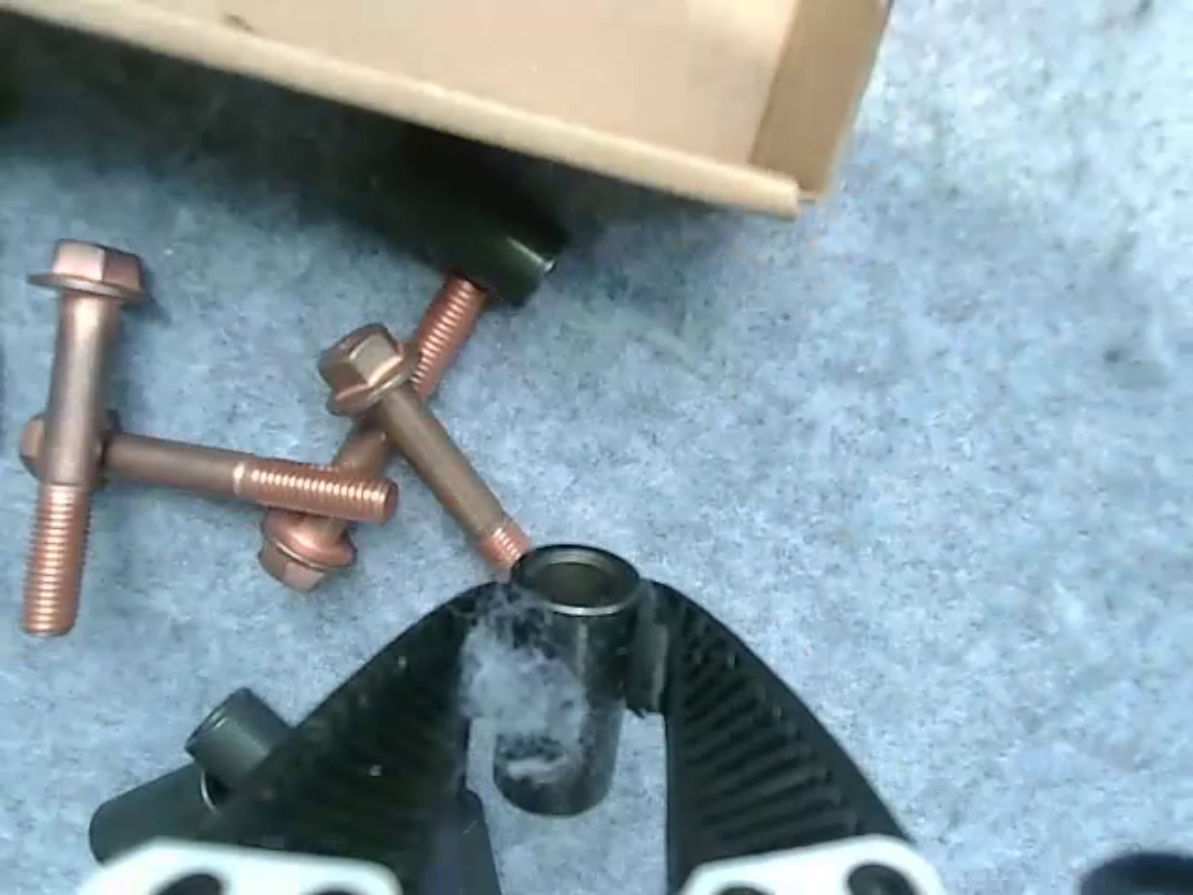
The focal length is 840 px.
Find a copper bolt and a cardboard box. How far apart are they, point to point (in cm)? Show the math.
Copper bolt: at (97, 278), depth ≈ 15.2 cm
Cardboard box: at (714, 101), depth ≈ 15.5 cm
Gap across the image ≈ 11.7 cm
Depth gap = 15.5 − 15.2 = 0.3 cm
Distance = √(gap across the image² + depth gap²) = √(11.7² + 0.3²) = 11.7 cm
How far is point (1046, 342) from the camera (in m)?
0.171
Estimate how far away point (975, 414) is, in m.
0.176
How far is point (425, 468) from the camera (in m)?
0.164
